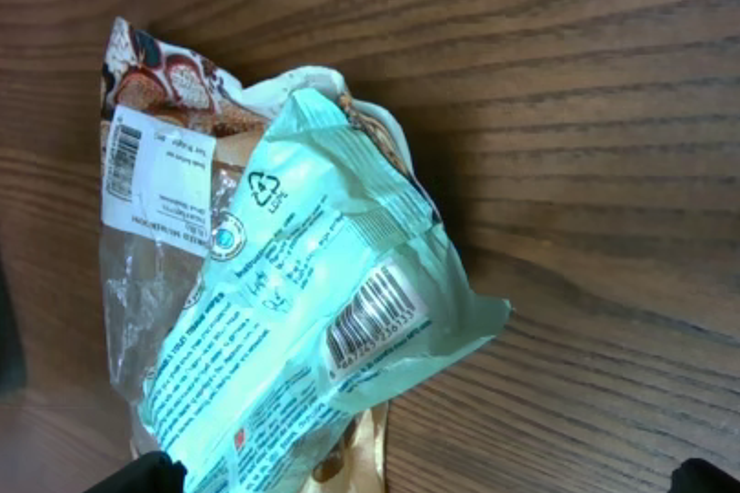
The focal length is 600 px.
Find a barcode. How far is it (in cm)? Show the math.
Pixel: (380, 310)
Edge pixels: (351, 302), (382, 343)
Size in pixels = sqrt((382 - 351)^2 + (343 - 302)^2) = 51 px
Actual size ≈ 1.2 cm
Depth = focal length * actual size / size in pixels = 600 * 1.2 / 51 = 14.1 cm
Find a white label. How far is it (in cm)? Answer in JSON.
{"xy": [156, 182], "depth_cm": 18.4}
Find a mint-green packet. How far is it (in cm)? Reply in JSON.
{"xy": [334, 308], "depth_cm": 14.7}
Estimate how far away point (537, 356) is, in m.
0.162
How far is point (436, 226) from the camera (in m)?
0.147
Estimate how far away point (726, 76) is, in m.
0.120
